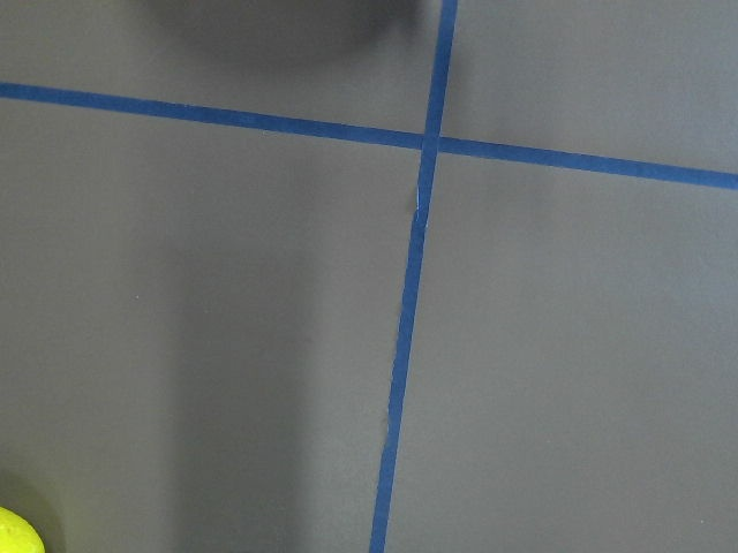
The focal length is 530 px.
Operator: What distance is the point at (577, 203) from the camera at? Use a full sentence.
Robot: The distance between the camera and the point at (577, 203) comes out to 0.347 m.
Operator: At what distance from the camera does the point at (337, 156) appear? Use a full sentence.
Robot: The depth of the point at (337, 156) is 0.347 m.
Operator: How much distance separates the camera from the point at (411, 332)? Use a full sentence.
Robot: The point at (411, 332) lies at roughly 0.352 m from the camera.
